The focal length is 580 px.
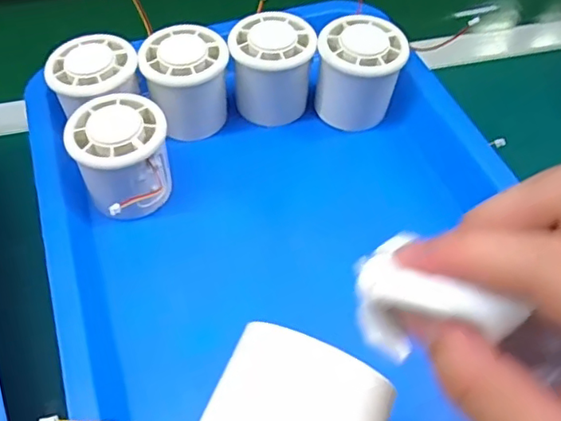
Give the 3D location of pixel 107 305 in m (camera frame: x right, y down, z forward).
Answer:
(-0.095, 0.052, 0.311)

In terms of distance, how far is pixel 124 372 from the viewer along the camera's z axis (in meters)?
0.292

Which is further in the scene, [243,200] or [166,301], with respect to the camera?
[243,200]

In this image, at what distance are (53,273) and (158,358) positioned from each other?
7.1 cm

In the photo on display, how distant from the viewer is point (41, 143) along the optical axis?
13.66 inches

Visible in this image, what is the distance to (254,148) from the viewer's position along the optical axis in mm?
400

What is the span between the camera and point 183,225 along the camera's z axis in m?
0.362

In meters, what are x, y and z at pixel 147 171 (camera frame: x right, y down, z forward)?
(-0.076, -0.023, 0.326)

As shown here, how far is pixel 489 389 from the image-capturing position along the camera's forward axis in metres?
0.164

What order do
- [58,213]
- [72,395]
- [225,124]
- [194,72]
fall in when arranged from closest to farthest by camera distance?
[72,395] < [58,213] < [194,72] < [225,124]

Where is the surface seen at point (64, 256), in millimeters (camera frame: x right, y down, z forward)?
(-115, 24, 300)

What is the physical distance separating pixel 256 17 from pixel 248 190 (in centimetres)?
11.6

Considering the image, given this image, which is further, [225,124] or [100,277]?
[225,124]

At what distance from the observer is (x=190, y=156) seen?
38.7 centimetres

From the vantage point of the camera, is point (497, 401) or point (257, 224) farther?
point (257, 224)

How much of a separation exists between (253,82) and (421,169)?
0.395ft

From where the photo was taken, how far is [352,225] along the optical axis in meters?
0.365

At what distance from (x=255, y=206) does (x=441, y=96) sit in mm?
141

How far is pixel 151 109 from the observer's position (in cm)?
33.2

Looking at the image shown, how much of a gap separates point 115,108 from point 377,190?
6.67 inches

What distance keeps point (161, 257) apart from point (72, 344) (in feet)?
0.281

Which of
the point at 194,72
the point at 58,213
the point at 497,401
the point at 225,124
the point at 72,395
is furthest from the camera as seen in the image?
the point at 225,124

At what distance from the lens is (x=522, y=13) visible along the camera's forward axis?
3.376 feet
